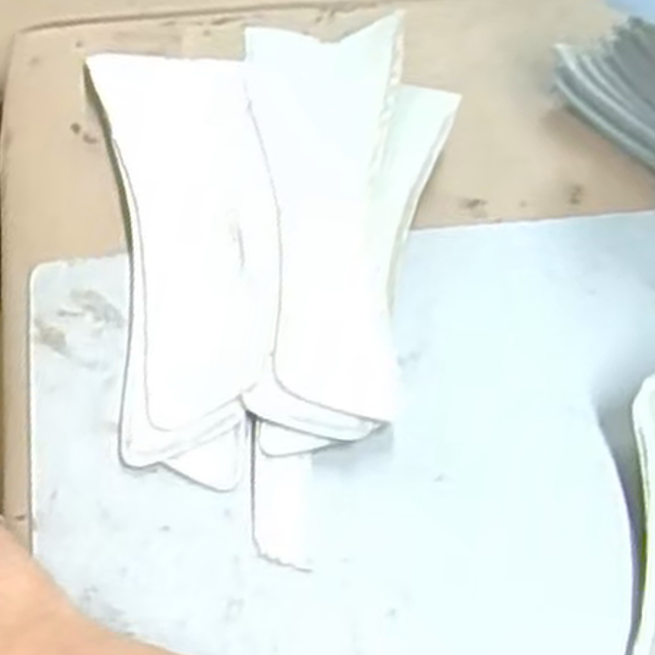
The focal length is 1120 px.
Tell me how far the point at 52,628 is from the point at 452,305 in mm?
182

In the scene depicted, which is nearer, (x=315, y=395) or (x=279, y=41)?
(x=315, y=395)

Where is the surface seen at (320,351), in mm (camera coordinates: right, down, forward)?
(-3, 8, 372)

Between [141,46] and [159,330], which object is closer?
[159,330]

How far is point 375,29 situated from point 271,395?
15.2 cm

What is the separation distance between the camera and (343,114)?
16.22 inches

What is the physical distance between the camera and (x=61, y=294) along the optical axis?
383mm

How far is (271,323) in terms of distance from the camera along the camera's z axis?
37.8cm

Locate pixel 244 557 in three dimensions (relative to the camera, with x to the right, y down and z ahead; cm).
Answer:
(-2.6, 7.1, 34.2)

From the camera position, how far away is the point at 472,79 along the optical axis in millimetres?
438

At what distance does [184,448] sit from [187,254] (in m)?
0.072

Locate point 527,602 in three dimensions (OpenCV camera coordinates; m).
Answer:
(0.061, 0.084, 0.341)

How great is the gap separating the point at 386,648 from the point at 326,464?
0.061 m

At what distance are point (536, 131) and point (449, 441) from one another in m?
0.132

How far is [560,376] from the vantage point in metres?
0.381

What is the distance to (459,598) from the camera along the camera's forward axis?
340 millimetres

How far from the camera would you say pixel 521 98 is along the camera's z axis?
43.7cm

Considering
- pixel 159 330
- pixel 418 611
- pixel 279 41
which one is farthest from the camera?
pixel 279 41

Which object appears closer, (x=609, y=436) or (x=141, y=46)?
(x=609, y=436)

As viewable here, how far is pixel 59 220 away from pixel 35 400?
0.073 metres

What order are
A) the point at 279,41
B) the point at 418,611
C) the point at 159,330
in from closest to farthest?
the point at 418,611
the point at 159,330
the point at 279,41

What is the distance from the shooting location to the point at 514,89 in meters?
0.439

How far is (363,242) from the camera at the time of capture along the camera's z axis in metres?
0.391
